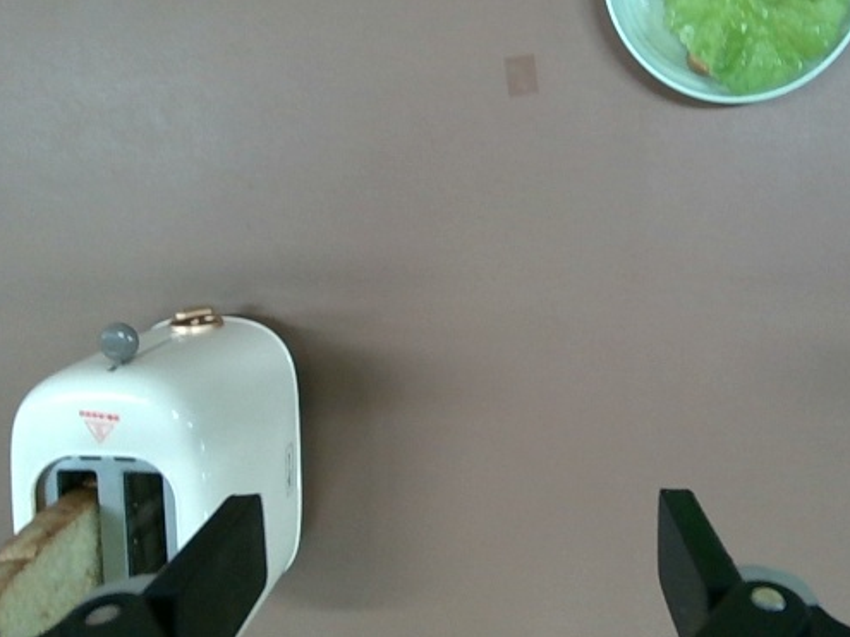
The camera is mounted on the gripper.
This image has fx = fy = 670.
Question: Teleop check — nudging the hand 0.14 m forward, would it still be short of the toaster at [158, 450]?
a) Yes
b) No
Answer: a) Yes

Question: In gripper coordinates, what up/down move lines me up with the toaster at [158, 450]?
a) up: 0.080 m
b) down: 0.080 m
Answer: b) down: 0.080 m

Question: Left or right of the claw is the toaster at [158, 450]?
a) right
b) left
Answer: b) left

